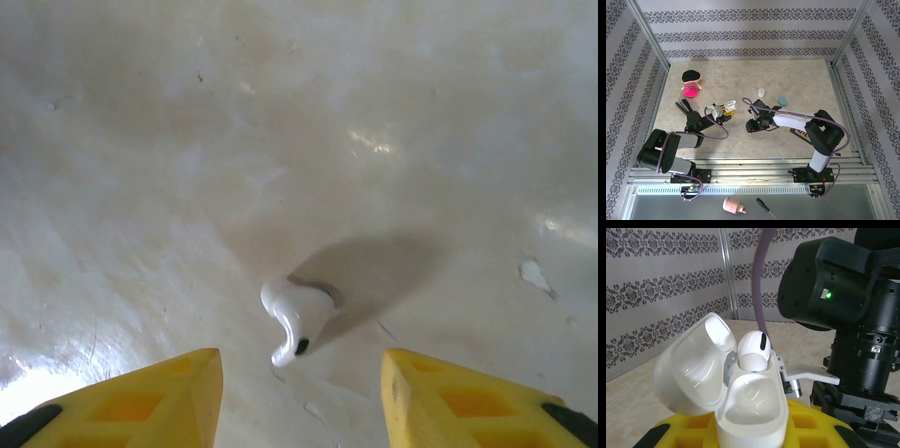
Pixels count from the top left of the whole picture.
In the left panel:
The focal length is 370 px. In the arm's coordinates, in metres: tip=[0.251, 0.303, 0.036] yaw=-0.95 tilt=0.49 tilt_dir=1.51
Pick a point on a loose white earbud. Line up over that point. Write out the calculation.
Loose white earbud: pixel (297, 318)
Where the gripper would land: (321, 341)
Gap right in the image ≈ -0.007 m
Gap up in the image ≈ 0.007 m
Image right, in the arm's axes = (cos(yaw), sin(yaw)) = (cos(-0.95), sin(-0.95)) = (0.582, -0.813)
Image up, in the arm's axes = (-sin(yaw), cos(yaw)) = (0.813, 0.582)
Move = gap right × image right + gap up × image up = -0.007 × (0.582, -0.813) + 0.007 × (0.813, 0.582) = (0.002, 0.010) m
New position = tip + move = (0.251, 0.303) + (0.002, 0.010) = (0.253, 0.313) m
Length of the move = √(0.002² + 0.010²) = 0.010 m
Already lined up (within 0.02 m)? 0.010 < 0.02, so yes
